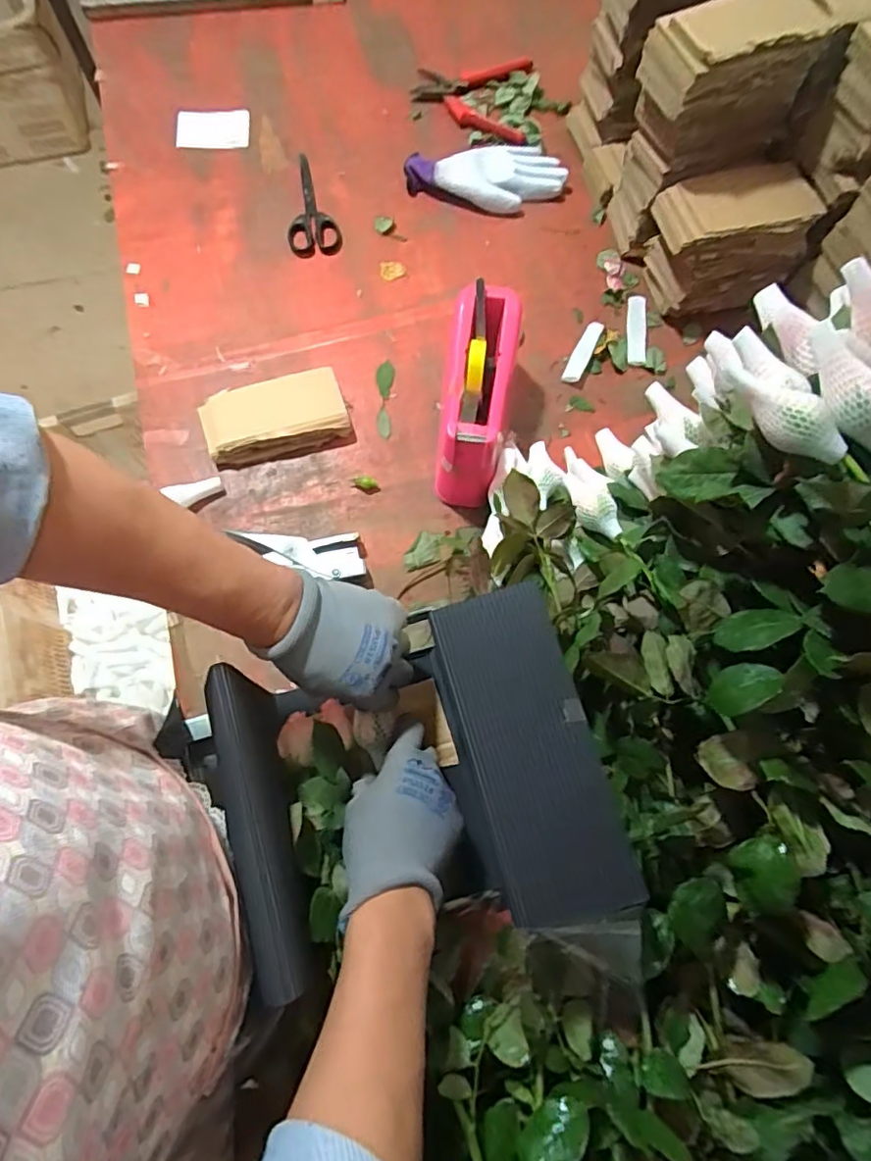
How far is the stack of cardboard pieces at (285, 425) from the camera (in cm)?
64.6
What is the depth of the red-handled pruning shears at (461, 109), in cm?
81.6
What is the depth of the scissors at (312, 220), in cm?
75.4
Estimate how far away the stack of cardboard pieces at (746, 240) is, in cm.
67.2
